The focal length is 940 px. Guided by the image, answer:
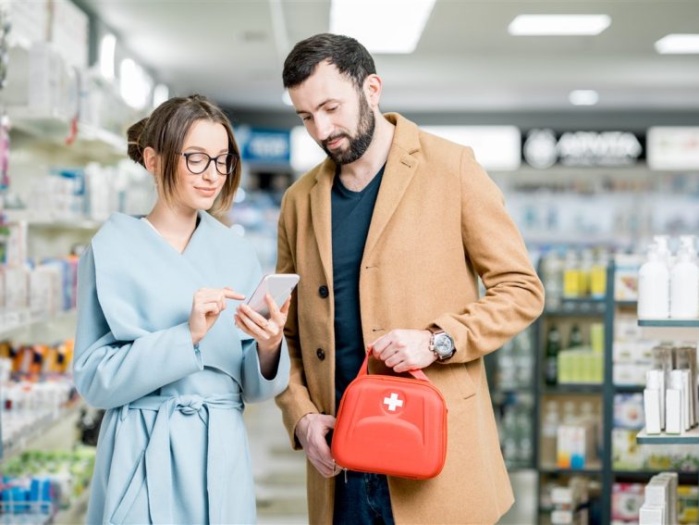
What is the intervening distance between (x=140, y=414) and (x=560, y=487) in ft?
14.1

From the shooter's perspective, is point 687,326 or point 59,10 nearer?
point 687,326

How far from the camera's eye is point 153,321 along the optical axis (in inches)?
80.5

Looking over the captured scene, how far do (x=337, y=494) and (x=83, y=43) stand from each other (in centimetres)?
506

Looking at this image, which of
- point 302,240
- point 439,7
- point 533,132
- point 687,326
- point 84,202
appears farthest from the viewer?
point 533,132

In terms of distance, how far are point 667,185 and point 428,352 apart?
10716 millimetres

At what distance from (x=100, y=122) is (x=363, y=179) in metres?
3.45

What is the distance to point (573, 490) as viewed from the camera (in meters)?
5.68

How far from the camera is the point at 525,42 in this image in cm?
858

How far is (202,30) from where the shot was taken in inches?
307

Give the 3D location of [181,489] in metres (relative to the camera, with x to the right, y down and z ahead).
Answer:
(-0.36, 0.49, 2.04)

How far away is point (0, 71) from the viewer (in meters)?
3.33

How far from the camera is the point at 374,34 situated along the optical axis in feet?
27.5

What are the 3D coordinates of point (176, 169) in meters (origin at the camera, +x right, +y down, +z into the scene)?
(-0.38, -0.20, 2.08)

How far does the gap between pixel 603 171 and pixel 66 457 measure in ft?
29.5

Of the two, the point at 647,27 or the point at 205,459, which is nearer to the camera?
the point at 205,459

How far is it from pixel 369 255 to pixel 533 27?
618cm

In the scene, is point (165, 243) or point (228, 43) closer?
point (165, 243)

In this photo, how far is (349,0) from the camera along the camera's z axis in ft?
23.4

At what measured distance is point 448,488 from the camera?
2278 millimetres

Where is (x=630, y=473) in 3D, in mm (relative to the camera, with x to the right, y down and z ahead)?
(1654, 1243, 5535)

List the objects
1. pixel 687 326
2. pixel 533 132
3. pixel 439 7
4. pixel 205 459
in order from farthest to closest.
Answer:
pixel 533 132 > pixel 439 7 > pixel 687 326 > pixel 205 459

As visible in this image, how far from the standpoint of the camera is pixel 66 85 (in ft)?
15.5
